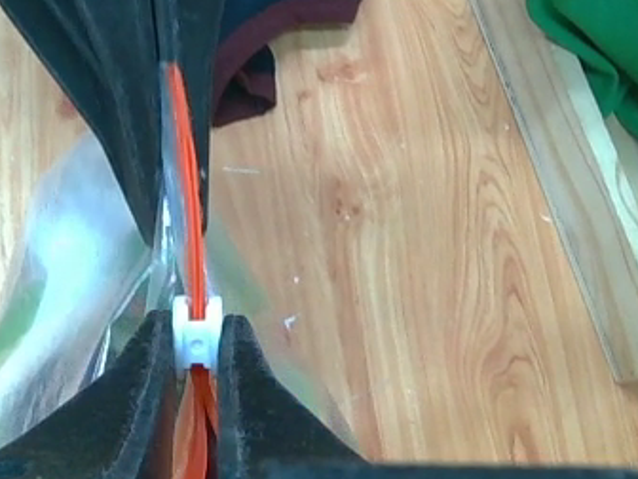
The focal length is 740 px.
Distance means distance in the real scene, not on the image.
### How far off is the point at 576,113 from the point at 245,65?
My estimate is 0.198 m.

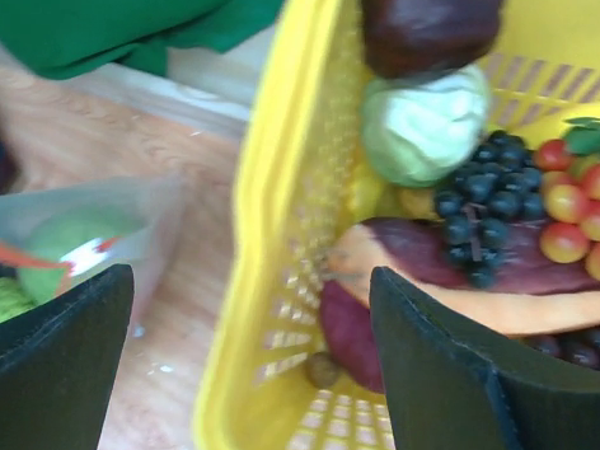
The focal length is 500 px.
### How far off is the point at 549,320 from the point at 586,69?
My estimate is 0.182 m.

